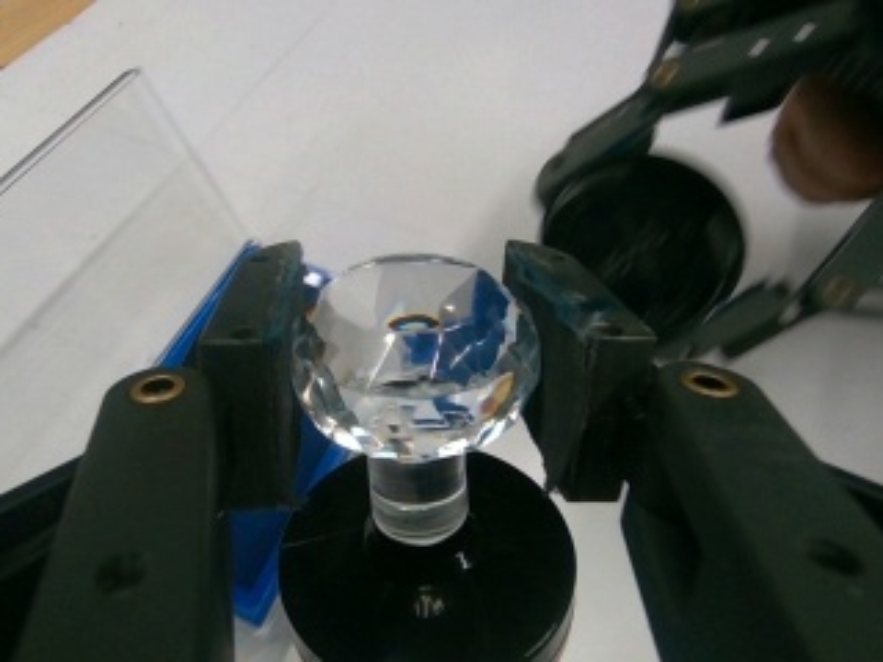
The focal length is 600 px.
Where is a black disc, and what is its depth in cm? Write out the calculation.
Location: (641, 219)
Edge pixels: (581, 175), (727, 293)
Size in the image = √((727 - 581)² + (293 - 175)²) = 188 px
Actual size ≈ 5.0 cm
Distance from the camera = focal length · actual size / size in the image = 600 · 5.0 / 188 = 16.0 cm
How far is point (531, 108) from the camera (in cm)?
34.2
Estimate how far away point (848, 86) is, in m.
0.158
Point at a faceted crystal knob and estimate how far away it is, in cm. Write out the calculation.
Location: (382, 409)
Edge pixels: (301, 333), (497, 435)
Size in the image = √((497 - 301)² + (435 - 333)²) = 221 px
Actual size ≈ 3.3 cm
Distance from the camera = focal length · actual size / size in the image = 600 · 3.3 / 221 = 9.0 cm
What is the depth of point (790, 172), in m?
0.198
